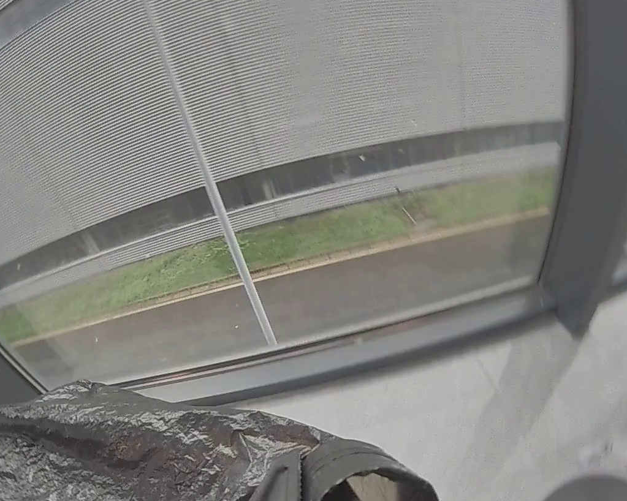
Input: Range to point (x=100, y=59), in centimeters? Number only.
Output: 36.4
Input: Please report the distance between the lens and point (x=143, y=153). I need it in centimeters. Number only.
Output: 44.3
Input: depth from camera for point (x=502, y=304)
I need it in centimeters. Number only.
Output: 67.0
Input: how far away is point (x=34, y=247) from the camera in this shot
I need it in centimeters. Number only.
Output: 46.1
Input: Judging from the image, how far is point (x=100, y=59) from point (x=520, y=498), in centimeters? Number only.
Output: 94.0
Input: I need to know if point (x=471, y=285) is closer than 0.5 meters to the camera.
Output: No.
